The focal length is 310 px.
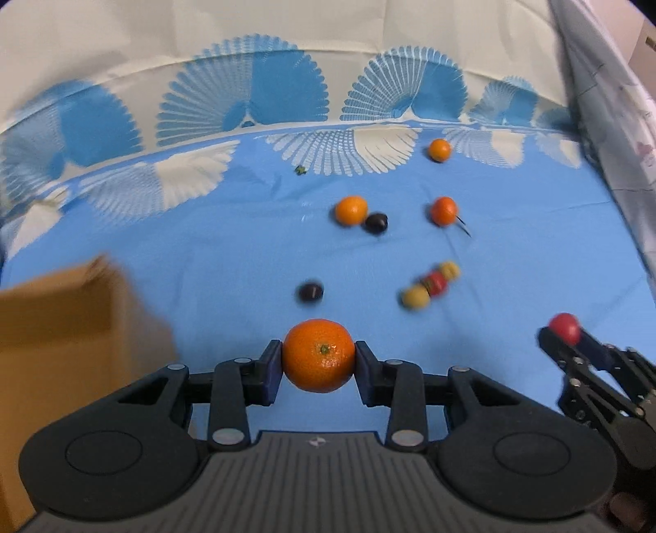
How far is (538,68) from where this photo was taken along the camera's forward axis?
0.451 meters

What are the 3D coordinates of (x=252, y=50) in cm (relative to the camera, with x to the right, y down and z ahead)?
(-9.4, -31.2, 33.3)

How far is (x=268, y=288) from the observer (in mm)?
312

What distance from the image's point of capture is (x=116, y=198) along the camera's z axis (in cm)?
35.6

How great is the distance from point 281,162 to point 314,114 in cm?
12.0

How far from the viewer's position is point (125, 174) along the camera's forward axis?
1.179 feet

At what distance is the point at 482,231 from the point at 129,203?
49.2cm

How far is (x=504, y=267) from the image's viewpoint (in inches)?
13.87

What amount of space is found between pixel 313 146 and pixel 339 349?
362 mm

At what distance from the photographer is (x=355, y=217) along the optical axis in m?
0.346

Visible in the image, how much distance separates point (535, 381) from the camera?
0.274 metres

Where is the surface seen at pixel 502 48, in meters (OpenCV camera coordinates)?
(0.374, -0.464, 0.410)

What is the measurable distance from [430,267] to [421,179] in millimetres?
153

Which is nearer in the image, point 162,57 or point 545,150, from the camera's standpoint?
point 162,57

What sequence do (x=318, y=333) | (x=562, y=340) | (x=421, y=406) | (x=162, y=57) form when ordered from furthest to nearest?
(x=162, y=57) → (x=562, y=340) → (x=318, y=333) → (x=421, y=406)

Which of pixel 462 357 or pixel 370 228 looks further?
pixel 370 228

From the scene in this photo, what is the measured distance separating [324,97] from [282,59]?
97 mm

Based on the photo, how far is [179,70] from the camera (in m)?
0.315

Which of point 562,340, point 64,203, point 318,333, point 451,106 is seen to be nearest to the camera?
point 318,333

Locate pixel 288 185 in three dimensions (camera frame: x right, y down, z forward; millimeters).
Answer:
(-42, -116, 384)

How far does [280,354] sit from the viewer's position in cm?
13.2

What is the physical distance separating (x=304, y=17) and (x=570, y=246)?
553 mm

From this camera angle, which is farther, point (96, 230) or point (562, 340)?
point (96, 230)
